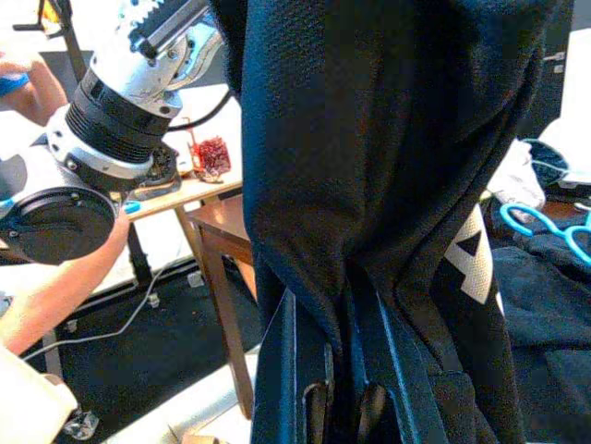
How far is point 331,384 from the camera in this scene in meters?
0.064

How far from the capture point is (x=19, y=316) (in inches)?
29.82

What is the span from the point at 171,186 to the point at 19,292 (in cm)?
40.3

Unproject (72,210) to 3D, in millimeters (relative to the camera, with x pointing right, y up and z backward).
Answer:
(-149, 6, -248)

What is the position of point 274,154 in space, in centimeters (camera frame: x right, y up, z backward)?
(-0.4, 1.2, -6.6)

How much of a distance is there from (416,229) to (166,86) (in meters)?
0.191

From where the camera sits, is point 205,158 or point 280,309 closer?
point 280,309

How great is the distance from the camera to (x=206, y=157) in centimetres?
106.9

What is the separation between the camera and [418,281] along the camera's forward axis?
101 millimetres

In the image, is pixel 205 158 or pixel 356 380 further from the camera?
pixel 205 158

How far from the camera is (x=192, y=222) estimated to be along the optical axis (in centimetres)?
87.5

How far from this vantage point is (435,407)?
0.197 feet

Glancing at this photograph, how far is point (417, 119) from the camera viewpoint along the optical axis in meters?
0.088

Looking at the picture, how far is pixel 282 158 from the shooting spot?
67 millimetres

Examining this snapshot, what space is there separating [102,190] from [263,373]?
23.3 cm

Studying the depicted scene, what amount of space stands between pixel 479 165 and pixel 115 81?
0.697 ft

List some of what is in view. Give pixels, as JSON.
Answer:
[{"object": "light blue hanger", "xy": [560, 233]}]

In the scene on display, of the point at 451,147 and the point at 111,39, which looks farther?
the point at 111,39
